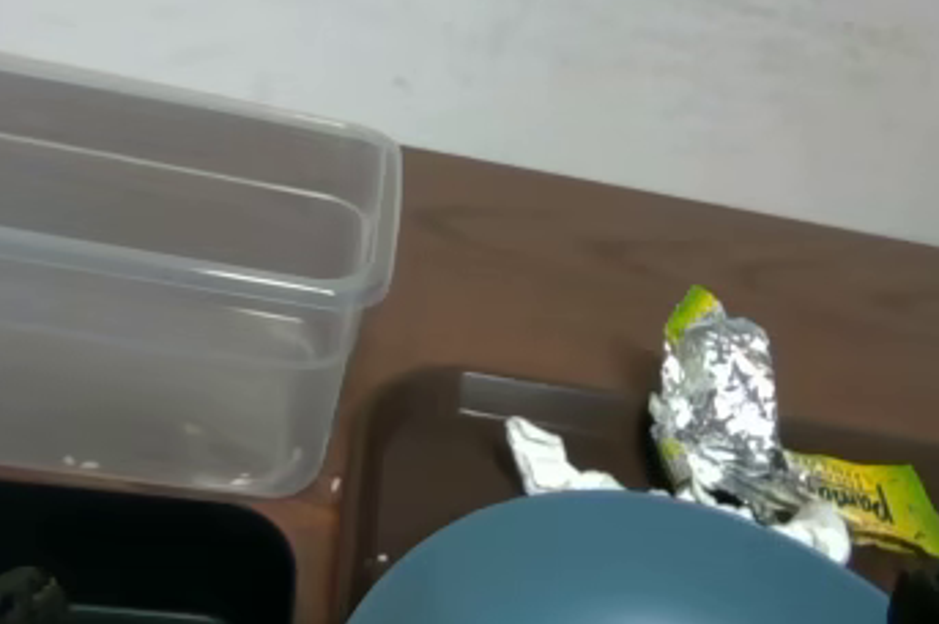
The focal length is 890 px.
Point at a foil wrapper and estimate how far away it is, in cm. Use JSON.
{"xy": [718, 431], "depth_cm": 36.2}
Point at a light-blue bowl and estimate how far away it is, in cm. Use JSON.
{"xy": [554, 570], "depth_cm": 28.4}
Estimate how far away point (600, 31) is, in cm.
58.2
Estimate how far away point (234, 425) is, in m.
0.30
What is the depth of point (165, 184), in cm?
37.4
